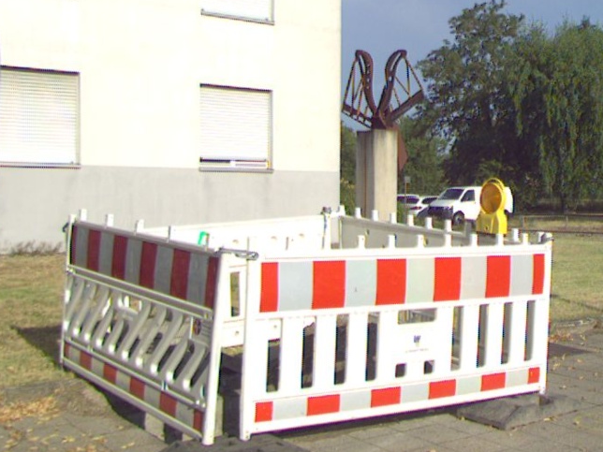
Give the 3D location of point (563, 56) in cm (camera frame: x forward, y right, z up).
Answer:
(4886, 1418, 880)

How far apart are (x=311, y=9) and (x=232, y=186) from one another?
12.3ft

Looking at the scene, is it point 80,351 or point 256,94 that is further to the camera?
point 256,94

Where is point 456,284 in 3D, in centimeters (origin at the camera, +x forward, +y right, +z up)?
(542, 92, -33)

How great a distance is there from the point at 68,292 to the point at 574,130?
4549 centimetres

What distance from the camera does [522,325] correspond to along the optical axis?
8.43 meters

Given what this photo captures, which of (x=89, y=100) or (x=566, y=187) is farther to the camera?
(x=566, y=187)

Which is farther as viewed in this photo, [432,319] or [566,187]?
[566,187]

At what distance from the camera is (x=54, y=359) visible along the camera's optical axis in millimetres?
6681

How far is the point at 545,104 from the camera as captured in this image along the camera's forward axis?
49.1 meters

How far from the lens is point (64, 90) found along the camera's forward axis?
50.7 feet

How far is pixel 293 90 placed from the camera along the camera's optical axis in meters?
17.8

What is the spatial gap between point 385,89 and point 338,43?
392 centimetres

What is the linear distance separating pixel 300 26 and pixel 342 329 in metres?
12.2

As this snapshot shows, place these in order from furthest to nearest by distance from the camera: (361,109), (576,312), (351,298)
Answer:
(361,109) > (576,312) > (351,298)

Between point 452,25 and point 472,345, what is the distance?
2115 inches

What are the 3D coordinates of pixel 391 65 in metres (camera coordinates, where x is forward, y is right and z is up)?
(21.70, 2.15, 3.63)

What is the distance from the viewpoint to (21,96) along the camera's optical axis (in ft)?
49.4

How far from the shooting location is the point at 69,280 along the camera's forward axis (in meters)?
6.37

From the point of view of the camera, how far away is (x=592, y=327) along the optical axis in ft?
29.1

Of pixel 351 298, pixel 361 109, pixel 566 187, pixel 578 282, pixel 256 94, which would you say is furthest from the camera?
pixel 566 187

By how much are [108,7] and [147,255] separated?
9906mm

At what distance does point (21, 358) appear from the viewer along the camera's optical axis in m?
6.67
